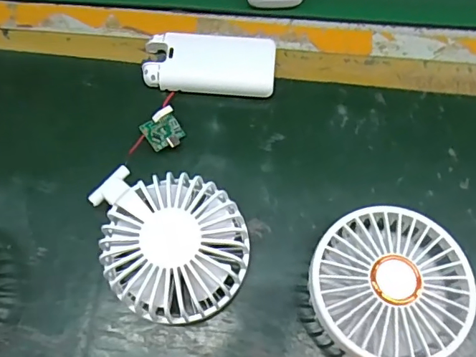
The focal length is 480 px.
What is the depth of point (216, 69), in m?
0.339
